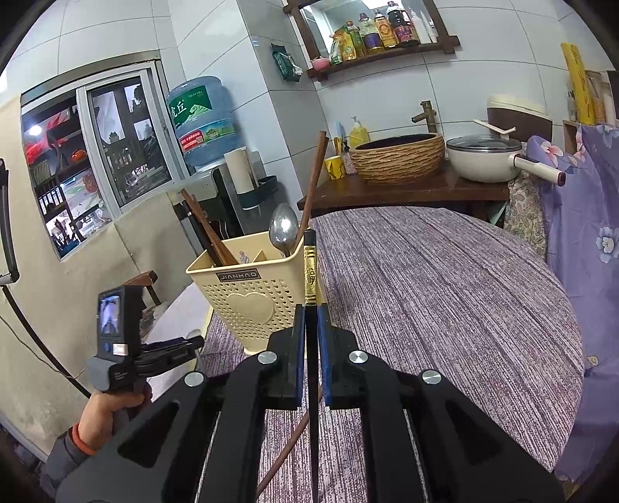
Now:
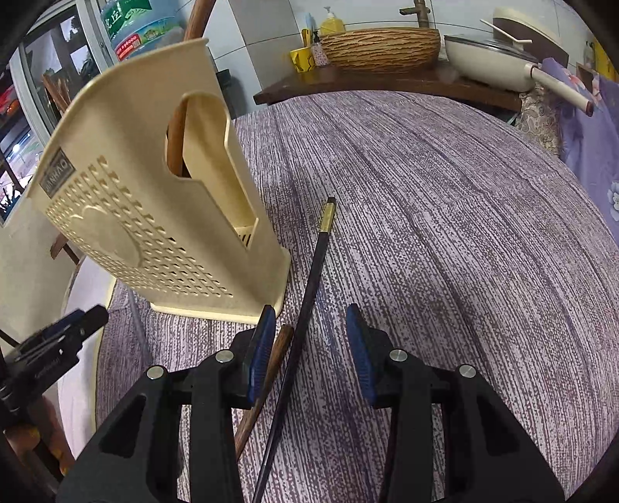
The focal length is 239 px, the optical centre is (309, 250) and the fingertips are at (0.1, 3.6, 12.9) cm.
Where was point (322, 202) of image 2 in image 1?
[354, 298]
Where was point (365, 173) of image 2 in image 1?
[379, 279]
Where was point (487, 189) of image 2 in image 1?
[454, 281]
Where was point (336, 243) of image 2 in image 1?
[361, 320]
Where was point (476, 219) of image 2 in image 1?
[441, 302]
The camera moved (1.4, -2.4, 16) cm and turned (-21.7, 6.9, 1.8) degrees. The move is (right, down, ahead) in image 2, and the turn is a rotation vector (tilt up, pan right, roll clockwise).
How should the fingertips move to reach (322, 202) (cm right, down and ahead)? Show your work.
Match in image 1: (354, 298)
Lens distortion: small
With the camera's turn undone = (354, 298) rotated by (21.7, -6.9, -1.8) degrees = (324, 205)
Disparity in y = 205 - 202 = 3 px, too small to triangulate
Depth ≈ 21.0 cm
Right of the camera = (x - centre x) · depth / focal length = (322 - 309) · 21.0 / 239 = 1.1 cm
Down from the camera = (y - centre y) · depth / focal length = (202 - 250) · 21.0 / 239 = -4.2 cm
Offset = (right, down, depth) - fingertips = (1.1, -4.2, 21.0) - (0.1, 3.6, 12.9) = (1.0, -7.8, 8.1) cm
Between the fingers? no
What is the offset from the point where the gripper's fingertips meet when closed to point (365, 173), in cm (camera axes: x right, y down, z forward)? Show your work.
Match in image 1: (379, 279)
Lens distortion: too large to triangulate
Depth ≈ 22.4 cm
Right of the camera ≈ 5.5 cm
Down from the camera ≈ -7.6 cm
Offset = (right, down, depth) - fingertips = (5.5, -7.6, 22.4) - (0.1, 3.6, 12.9) = (5.4, -11.2, 9.5) cm
Between the fingers? no
